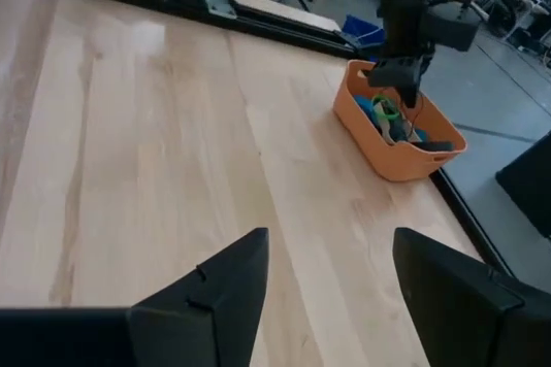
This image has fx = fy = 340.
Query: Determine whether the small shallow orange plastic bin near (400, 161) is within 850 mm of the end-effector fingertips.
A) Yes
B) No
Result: A)
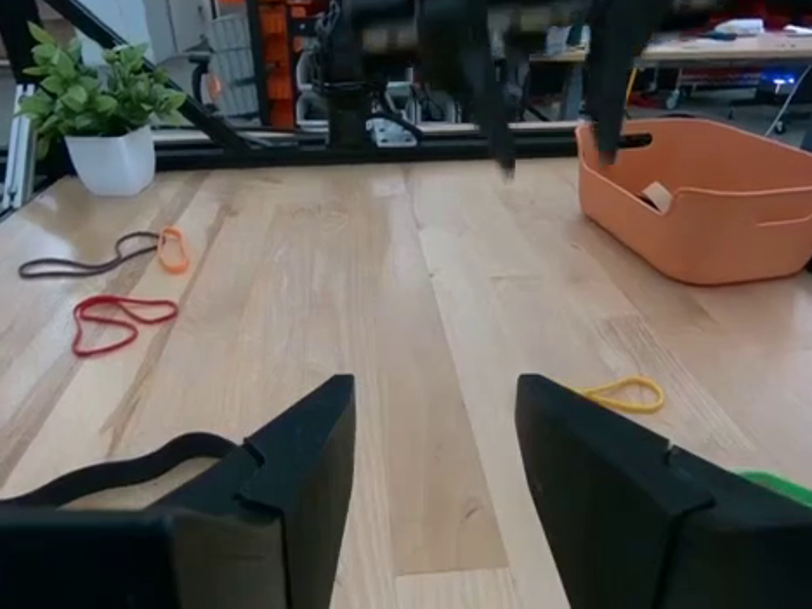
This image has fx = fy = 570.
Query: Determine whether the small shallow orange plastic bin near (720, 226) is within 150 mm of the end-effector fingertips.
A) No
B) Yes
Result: A)
